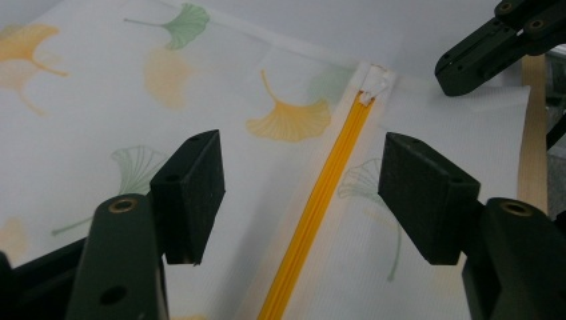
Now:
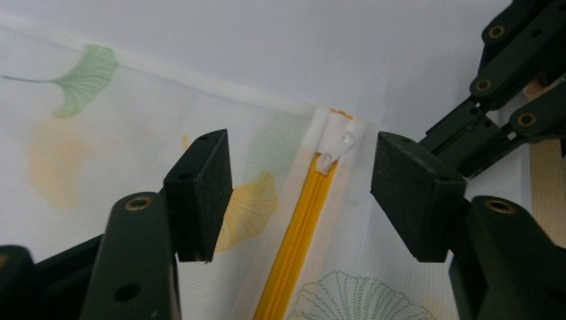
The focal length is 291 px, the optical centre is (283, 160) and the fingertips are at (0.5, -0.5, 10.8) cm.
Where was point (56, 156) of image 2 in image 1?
[167, 74]
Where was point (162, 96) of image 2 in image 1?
[243, 44]
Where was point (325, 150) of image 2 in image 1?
[366, 89]
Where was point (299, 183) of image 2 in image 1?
[346, 111]
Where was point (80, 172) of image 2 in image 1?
[185, 86]
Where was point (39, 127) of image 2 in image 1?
[153, 54]
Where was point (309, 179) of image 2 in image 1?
[353, 108]
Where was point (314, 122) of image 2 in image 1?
[358, 71]
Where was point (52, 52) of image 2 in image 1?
[159, 6]
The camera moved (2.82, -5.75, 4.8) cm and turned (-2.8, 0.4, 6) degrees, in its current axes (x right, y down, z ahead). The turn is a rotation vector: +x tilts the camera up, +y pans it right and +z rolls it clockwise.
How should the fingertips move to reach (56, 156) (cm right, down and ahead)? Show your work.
In image 1: (167, 74)
Lens distortion: small
With the camera's turn undone = (167, 74) rotated by (2.8, -0.4, -6) degrees = (154, 71)
Disparity in x = 154 - 56 = 98 px
Pixels from centre = 154 - 283 = -129 px
Depth = (focal length · move right - pixels from centre · move ahead) / disparity = (291 · 2.82 - (-129) · 4.8) / 98 = (820.62 - (-619.2)) / 98 = 1439.82 / 98 = 14.7 cm
Right of the camera = (x - centre x) · depth / focal length = (56 - 283) · 14.7 / 291 = -11.5 cm
Down from the camera = (y - centre y) · depth / focal length = (156 - 160) · 14.7 / 291 = -0.2 cm
From the fingertips = (right, down, depth) - fingertips = (-11.5, -0.2, 14.7) - (0.5, -0.5, 10.8) = (-12.0, 0.3, 3.9) cm
Between the fingers? no
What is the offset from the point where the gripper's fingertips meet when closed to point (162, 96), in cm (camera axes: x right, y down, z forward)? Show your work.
In image 1: (243, 44)
Lens distortion: small
With the camera's turn undone = (243, 44) rotated by (2.8, -0.4, -6) degrees = (227, 32)
Disparity in x = 227 - 162 = 65 px
Pixels from centre = 227 - 283 = -56 px
Depth = (focal length · move right - pixels from centre · move ahead) / disparity = (291 · 2.82 - (-56) · 4.8) / 65 = (820.62 - (-268.8)) / 65 = 1089.42 / 65 = 16.8 cm
Right of the camera = (x - centre x) · depth / focal length = (162 - 283) · 16.8 / 291 = -7.0 cm
Down from the camera = (y - centre y) · depth / focal length = (96 - 160) · 16.8 / 291 = -3.7 cm
From the fingertips = (right, down, depth) - fingertips = (-7.0, -3.7, 16.8) - (0.5, -0.5, 10.8) = (-7.5, -3.2, 6.0) cm
Between the fingers? no
